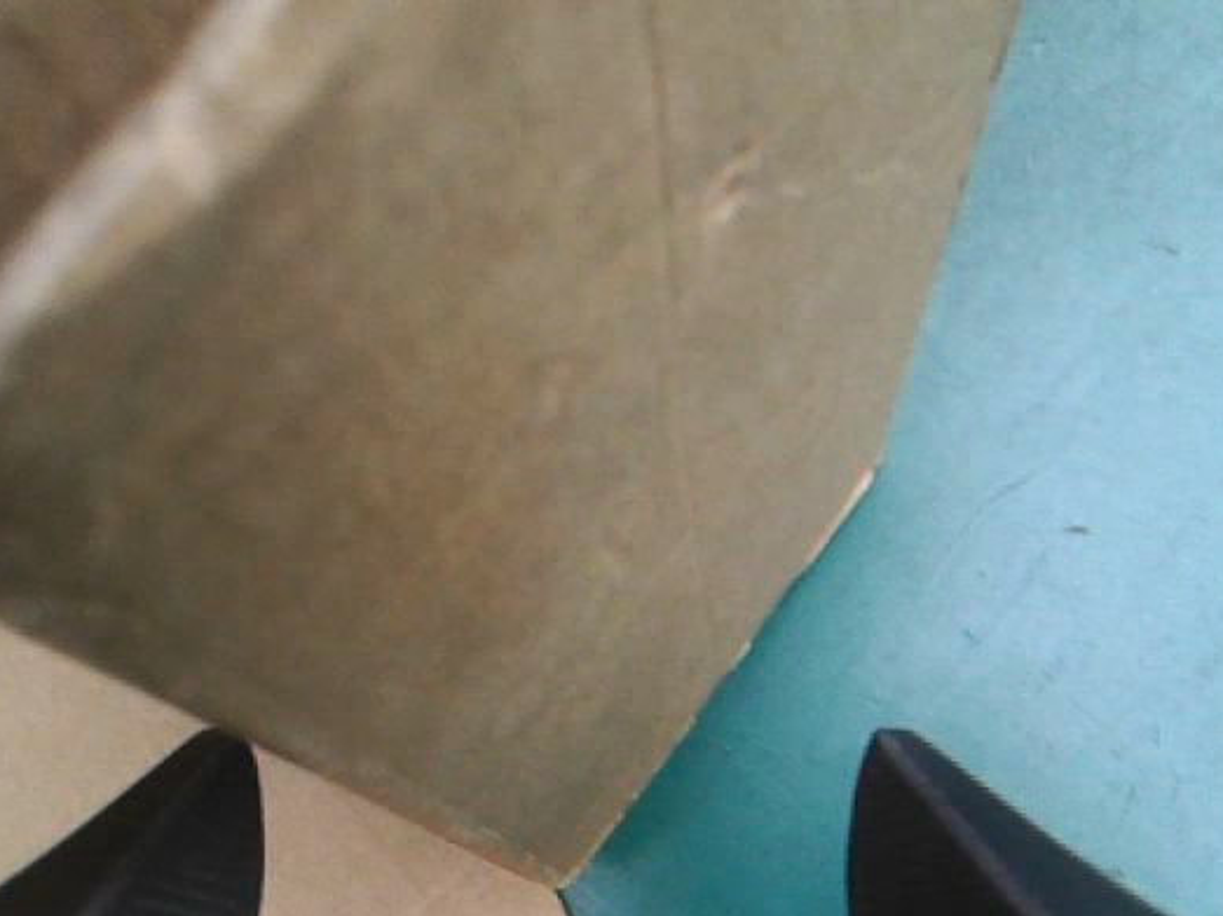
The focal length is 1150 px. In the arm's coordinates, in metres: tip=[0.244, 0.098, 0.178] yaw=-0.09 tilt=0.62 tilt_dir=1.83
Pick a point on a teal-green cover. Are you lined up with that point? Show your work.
Teal-green cover: pixel (1099, 469)
Where the gripper would land if it went straight down: (668, 794)
Gap right in the image ≈ 0.080 m
Gap up in the image ≈ 0.060 m
Image right, in the arm's axes = (cos(yaw), sin(yaw)) = (cos(-0.09), sin(-0.09)) = (0.996, -0.090)
Image up, in the arm's axes = (-sin(yaw), cos(yaw)) = (0.090, 0.996)
Move = gap right × image right + gap up × image up = 0.080 × (0.996, -0.090) + 0.060 × (0.090, 0.996) = (0.085, 0.053) m
New position = tip + move = (0.244, 0.098) + (0.085, 0.053) = (0.329, 0.151) m
Length of the move = √(0.085² + 0.053²) = 0.100 m
Lined up (within 0.02 m)? 0.100 ≥ 0.02, so no
